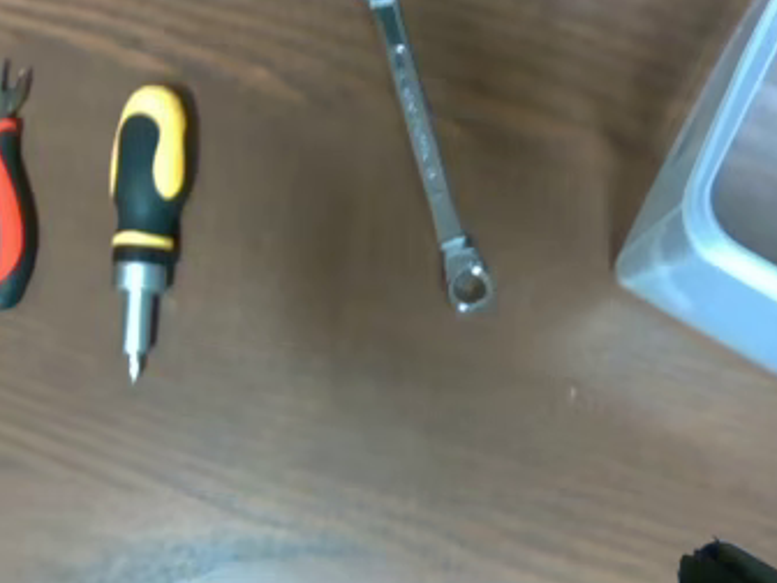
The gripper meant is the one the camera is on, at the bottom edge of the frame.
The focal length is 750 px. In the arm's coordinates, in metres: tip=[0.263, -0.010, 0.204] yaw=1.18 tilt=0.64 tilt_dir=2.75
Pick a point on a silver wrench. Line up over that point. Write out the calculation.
Silver wrench: pixel (468, 278)
Going straight down, the gripper lands at: (314, 490)
Error right in the picture: about 0.064 m
Error up in the picture: about 0.088 m
Picture right, in the arm's axes = (cos(yaw), sin(yaw)) = (cos(1.18), sin(1.18)) = (0.381, 0.925)
Picture up, in the arm's axes = (-sin(yaw), cos(yaw)) = (-0.925, 0.381)
Move = error right * picture right + error up * picture up = 0.064 * (0.381, 0.925) + 0.088 * (-0.925, 0.381) = (-0.057, 0.093) m
Goal = tip + move = (0.263, -0.010) + (-0.057, 0.093) = (0.206, 0.083) m
Distance to move = sqrt((-0.057)^2 + 0.093^2) = 0.109 m
Lined up before moving (within 0.02 m)? 0.109 >= 0.02, so no
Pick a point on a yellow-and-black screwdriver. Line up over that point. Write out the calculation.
Yellow-and-black screwdriver: pixel (151, 165)
Going straight down, the gripper lands at: (314, 490)
Error right in the picture: about -0.067 m
Error up in the picture: about 0.128 m
Picture right, in the arm's axes = (cos(yaw), sin(yaw)) = (cos(1.18), sin(1.18)) = (0.381, 0.925)
Picture up, in the arm's axes = (-sin(yaw), cos(yaw)) = (-0.925, 0.381)
Move = error right * picture right + error up * picture up = -0.067 * (0.381, 0.925) + 0.128 * (-0.925, 0.381) = (-0.144, -0.013) m
Goal = tip + move = (0.263, -0.010) + (-0.144, -0.013) = (0.119, -0.023) m
Distance to move = sqrt((-0.144)^2 + (-0.013)^2) = 0.145 m
Lined up before moving (within 0.02 m)? 0.145 >= 0.02, so no
